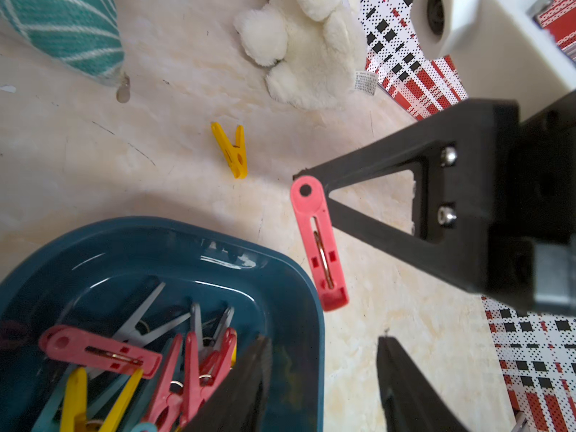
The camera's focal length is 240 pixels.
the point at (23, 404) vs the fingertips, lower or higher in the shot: lower
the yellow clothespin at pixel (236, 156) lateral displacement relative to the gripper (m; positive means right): -0.084
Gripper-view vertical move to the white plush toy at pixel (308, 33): up
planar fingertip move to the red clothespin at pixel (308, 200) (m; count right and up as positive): (-0.005, 0.052)
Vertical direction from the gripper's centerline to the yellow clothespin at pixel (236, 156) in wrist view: up
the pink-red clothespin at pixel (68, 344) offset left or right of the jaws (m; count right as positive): -0.118
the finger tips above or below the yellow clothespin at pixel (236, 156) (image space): below
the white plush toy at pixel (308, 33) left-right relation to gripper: left
